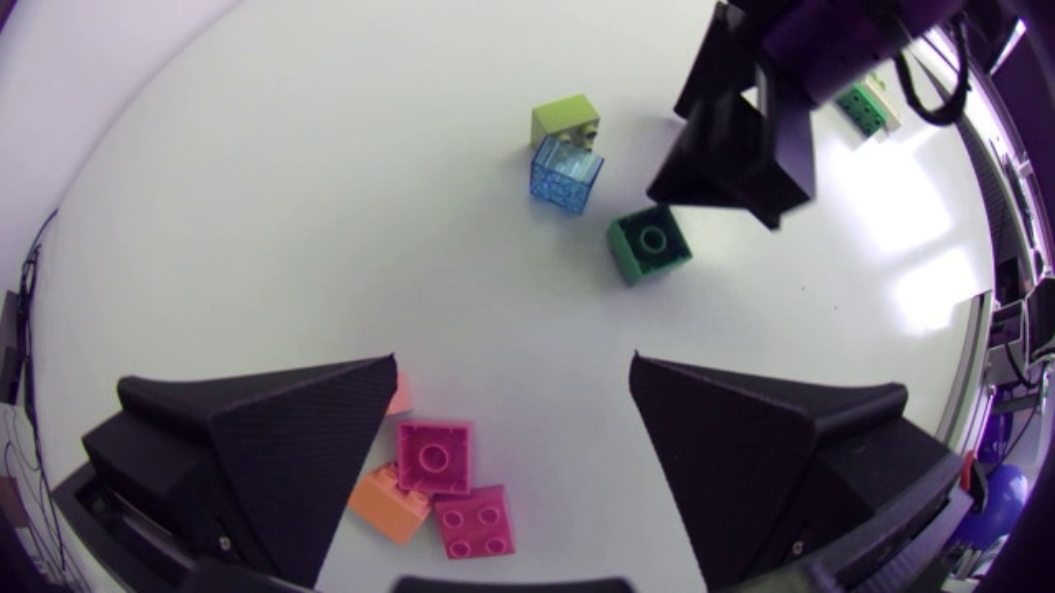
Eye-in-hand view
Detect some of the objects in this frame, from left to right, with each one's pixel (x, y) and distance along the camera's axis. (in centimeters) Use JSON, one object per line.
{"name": "orange toy brick", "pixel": [396, 513], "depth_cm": 12.8}
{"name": "pink toy brick", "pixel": [401, 401], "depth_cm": 16.2}
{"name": "magenta toy brick", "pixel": [434, 457], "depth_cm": 14.6}
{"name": "magenta toy brick", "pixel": [475, 524], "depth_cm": 13.6}
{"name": "transparent blue toy brick", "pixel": [564, 175], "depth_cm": 17.0}
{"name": "lime green toy brick", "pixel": [576, 121], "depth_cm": 17.8}
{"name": "green toy brick", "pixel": [648, 242], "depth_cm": 17.6}

